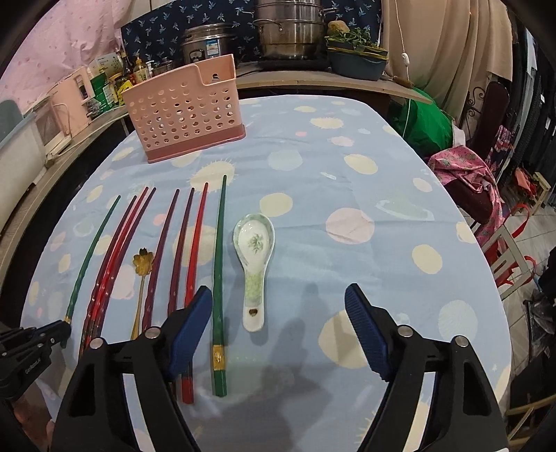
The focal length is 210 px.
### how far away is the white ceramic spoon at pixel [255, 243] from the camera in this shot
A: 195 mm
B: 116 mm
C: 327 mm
A: 195 mm

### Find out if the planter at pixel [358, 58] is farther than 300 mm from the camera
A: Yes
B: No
A: Yes

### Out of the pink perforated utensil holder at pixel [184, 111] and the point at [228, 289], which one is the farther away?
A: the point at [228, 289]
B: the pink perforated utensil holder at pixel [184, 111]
B: the pink perforated utensil holder at pixel [184, 111]

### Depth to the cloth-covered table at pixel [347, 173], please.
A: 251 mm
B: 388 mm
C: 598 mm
A: 251 mm

